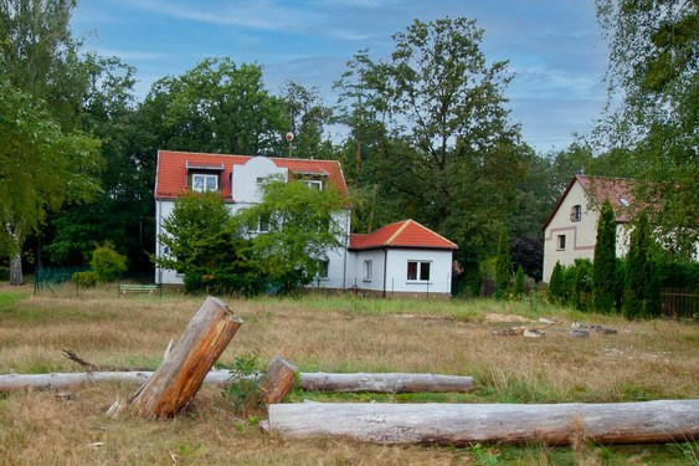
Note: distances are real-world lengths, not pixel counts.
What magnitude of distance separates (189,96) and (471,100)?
1829cm

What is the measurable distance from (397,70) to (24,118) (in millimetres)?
28403

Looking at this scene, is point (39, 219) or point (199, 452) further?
point (39, 219)

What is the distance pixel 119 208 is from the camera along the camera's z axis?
145ft

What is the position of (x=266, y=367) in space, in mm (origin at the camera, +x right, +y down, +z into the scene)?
(-993, 1595, 7844)

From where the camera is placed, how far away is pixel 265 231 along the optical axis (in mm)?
32468

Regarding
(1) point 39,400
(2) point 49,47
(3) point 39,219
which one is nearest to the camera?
(1) point 39,400

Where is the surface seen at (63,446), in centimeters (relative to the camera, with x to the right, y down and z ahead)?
(-248, 185, 551)

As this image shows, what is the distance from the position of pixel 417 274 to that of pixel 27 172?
2197 cm

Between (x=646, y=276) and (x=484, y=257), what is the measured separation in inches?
763

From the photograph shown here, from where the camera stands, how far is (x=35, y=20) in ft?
101

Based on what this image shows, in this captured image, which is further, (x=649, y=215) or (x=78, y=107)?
(x=78, y=107)

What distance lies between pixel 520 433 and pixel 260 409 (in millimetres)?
2590

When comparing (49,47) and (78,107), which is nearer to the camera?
(49,47)

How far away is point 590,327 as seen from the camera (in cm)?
1904

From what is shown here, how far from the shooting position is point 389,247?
113 ft

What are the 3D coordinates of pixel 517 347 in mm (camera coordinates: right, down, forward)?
(3260, 2279, 13557)

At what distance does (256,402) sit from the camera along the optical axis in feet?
23.0

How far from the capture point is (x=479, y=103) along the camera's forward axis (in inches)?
1614

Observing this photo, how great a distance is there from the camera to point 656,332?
18.3 metres

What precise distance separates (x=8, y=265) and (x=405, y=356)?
38.7 m

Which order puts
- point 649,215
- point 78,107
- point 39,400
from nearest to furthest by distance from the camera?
point 39,400 → point 649,215 → point 78,107

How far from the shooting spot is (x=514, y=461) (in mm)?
5851
